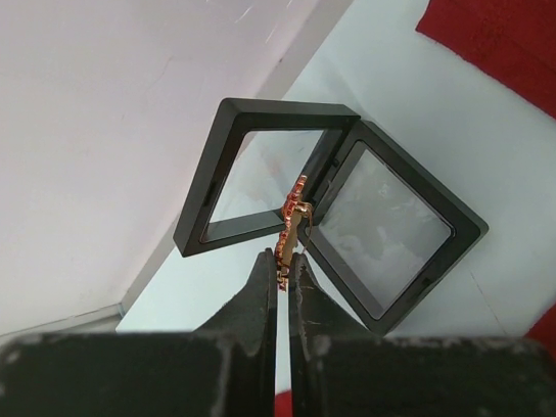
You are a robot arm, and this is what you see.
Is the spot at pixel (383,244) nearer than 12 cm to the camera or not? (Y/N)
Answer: N.
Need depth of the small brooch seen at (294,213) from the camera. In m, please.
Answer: 0.157
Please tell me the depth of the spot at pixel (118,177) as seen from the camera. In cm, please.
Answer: 26.2
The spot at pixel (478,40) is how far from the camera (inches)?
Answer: 5.2
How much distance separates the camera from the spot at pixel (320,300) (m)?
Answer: 0.095
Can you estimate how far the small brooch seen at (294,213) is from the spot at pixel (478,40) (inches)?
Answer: 3.5
